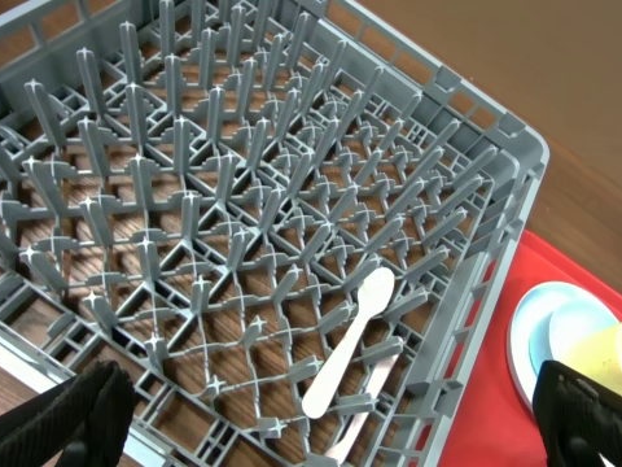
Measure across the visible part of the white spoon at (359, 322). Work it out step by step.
Physical size ≈ 15.8 cm
Endpoints: (311, 418), (387, 269)
Size in the image = √((387 - 311)² + (418 - 269)²) = 167 px
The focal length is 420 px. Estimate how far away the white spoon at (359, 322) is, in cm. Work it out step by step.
Distance = focal length · physical size / size in the image = 420 · 15.8 / 167 = 39.7 cm
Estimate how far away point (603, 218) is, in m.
0.626
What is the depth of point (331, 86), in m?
0.551
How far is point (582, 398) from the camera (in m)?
0.077
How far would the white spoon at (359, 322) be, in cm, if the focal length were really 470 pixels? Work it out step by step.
Distance = focal length · physical size / size in the image = 470 · 15.8 / 167 = 44.5 cm
